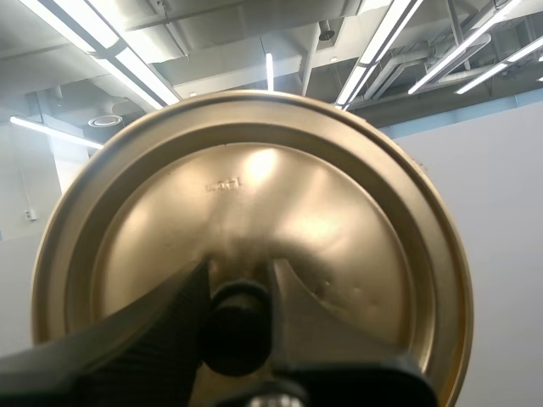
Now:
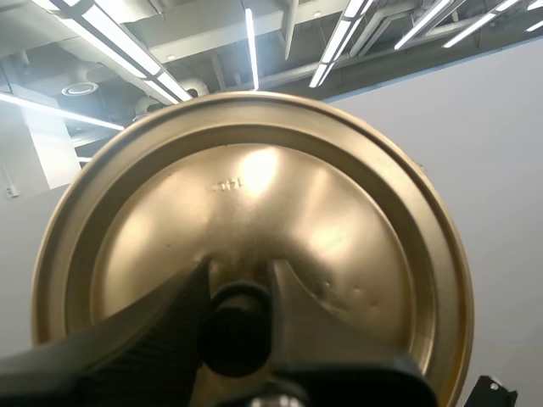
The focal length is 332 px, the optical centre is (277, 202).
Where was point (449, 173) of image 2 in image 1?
[463, 222]
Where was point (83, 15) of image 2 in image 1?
[116, 56]
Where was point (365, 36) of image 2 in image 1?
[379, 81]
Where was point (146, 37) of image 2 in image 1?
[171, 76]
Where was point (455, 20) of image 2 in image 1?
[467, 69]
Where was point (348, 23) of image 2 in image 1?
[363, 68]
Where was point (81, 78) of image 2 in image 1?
[107, 111]
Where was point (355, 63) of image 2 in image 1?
[370, 105]
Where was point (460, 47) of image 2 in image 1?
[472, 94]
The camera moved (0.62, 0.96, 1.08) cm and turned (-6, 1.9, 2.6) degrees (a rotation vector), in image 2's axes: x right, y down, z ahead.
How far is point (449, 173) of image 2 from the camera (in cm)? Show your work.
Same point in image 1: (463, 222)
Lens distortion: small
Without the rotation = (463, 222) rotated by (6, -1.9, -2.6) degrees = (449, 179)
Parallax in y = 179 - 173 = 6 px, too small to triangulate
Estimated depth ≈ 48.2 cm
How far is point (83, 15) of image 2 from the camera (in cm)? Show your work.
Same point in image 1: (116, 56)
Lens distortion: small
Without the rotation = (116, 56) rotated by (6, -1.9, -2.6) degrees = (85, 18)
Parallax in y = 18 - 15 = 3 px, too small to triangulate
Estimated depth ≈ 183.8 cm
